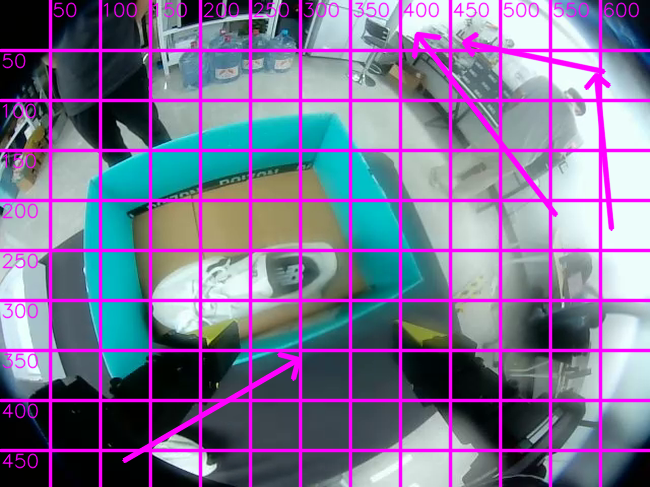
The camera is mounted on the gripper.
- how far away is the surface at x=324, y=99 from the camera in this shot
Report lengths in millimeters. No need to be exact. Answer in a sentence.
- It's about 1673mm away.
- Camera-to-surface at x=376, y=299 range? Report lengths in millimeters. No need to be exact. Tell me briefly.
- Around 255mm.
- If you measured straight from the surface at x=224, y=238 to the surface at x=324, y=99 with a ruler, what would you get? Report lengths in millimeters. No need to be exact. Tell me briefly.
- Best guess: 1907mm.
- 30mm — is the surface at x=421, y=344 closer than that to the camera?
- no
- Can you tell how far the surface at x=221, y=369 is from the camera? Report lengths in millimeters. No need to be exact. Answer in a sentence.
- I'd say 78mm.
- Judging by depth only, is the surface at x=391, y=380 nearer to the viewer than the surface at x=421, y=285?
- yes
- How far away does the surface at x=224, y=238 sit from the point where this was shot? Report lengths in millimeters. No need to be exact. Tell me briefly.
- Looks like 350mm.
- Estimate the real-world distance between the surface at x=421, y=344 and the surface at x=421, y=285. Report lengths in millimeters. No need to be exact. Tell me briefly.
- approx 404mm
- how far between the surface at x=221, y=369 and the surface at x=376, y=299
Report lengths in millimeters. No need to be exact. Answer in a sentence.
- I'd say 212mm.
